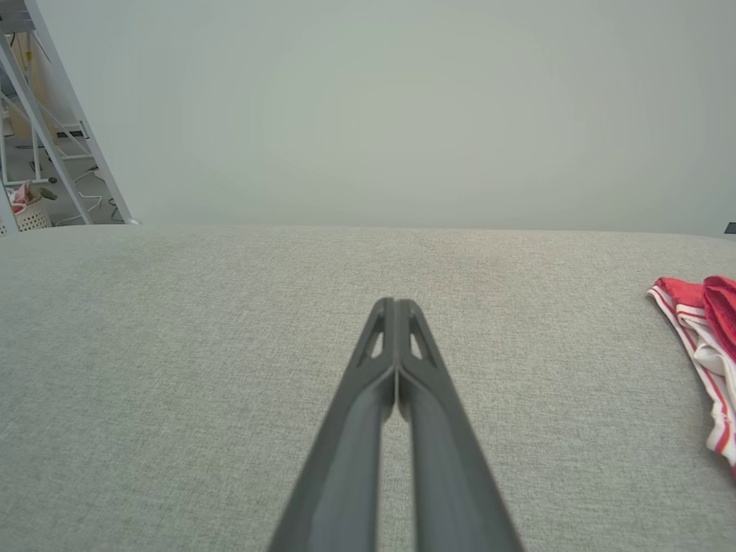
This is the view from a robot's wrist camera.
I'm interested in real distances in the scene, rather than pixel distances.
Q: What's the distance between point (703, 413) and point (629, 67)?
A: 46.8 centimetres
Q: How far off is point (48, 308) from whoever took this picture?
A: 36.0 centimetres
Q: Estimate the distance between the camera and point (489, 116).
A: 55.3 centimetres
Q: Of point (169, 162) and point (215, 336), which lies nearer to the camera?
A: point (215, 336)
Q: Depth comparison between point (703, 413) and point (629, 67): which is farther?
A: point (629, 67)
